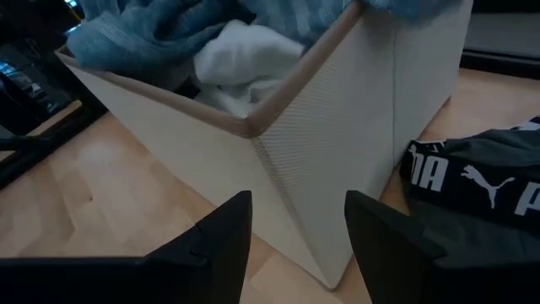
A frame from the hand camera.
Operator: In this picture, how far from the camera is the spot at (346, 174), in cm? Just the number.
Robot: 17.8
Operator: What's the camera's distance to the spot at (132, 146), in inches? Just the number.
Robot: 19.8
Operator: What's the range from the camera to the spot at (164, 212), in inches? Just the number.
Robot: 14.8
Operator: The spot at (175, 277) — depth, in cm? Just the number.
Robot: 4.2
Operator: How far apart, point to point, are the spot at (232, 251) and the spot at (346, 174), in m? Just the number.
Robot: 0.120
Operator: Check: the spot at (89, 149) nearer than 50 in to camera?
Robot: Yes.
